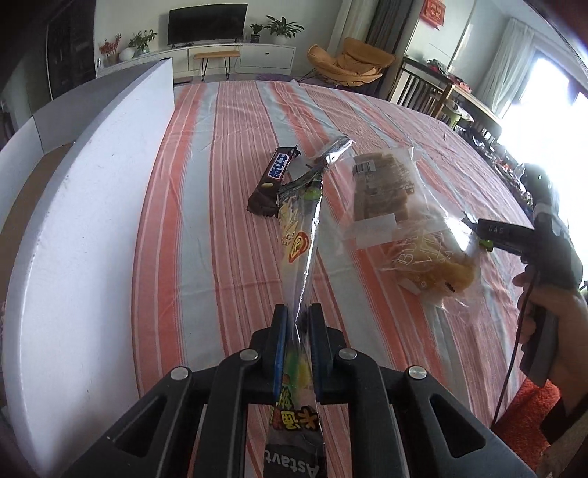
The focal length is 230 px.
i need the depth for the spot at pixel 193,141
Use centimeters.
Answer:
That's 23.8 centimeters.
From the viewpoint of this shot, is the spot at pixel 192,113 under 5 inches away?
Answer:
no
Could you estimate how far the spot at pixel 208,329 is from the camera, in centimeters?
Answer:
About 13.4 centimeters from the camera.
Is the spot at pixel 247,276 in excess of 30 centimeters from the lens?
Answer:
no
